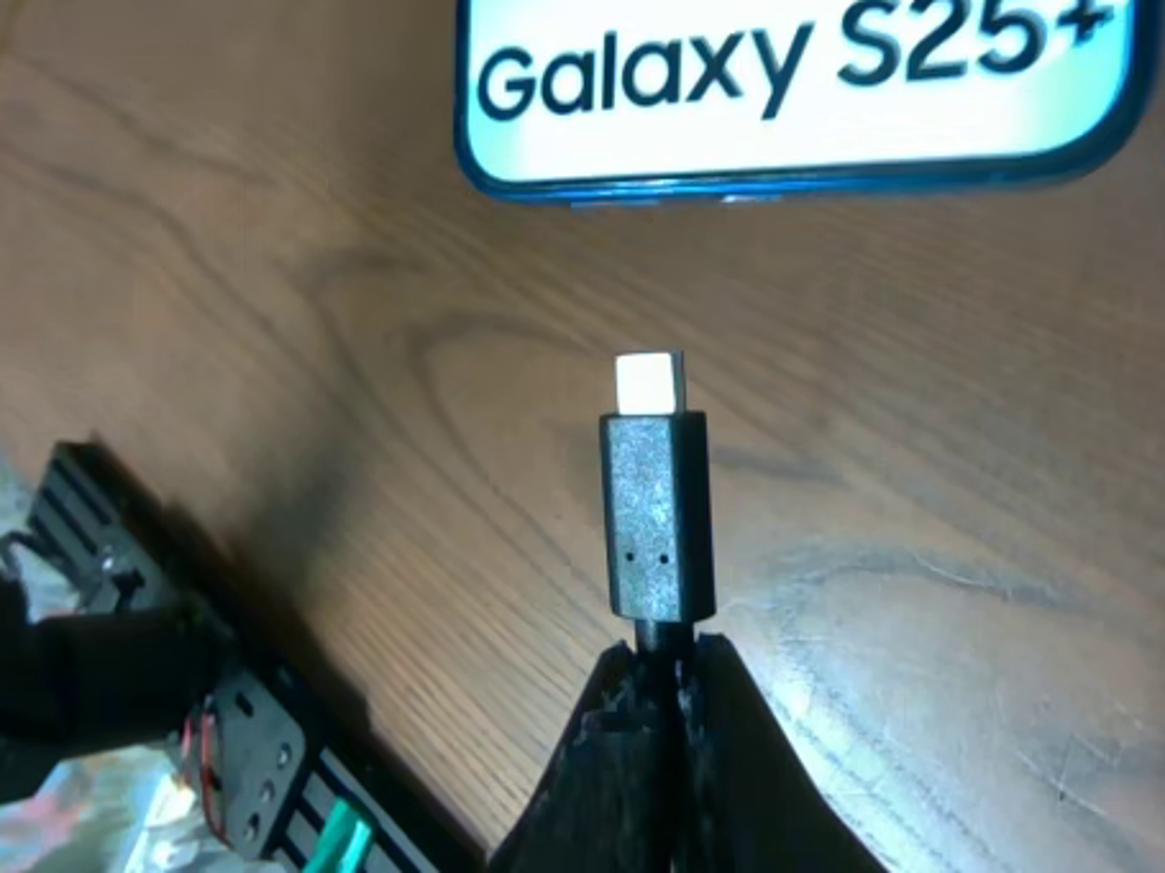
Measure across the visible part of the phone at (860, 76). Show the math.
True size: about 6.8 cm
Opposite edges: (457, 76), (1150, 76)
Size in the image = 1150 - 457 = 693 px
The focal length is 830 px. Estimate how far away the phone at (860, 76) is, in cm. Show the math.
Distance from the camera = focal length * true size / size in the image = 830 * 6.8 / 693 = 8.1 cm
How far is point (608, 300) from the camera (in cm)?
33.8
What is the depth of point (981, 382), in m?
0.263
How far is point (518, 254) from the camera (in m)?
0.365
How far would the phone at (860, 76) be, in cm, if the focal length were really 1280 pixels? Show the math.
Distance from the camera = focal length * true size / size in the image = 1280 * 6.8 / 693 = 12.6 cm
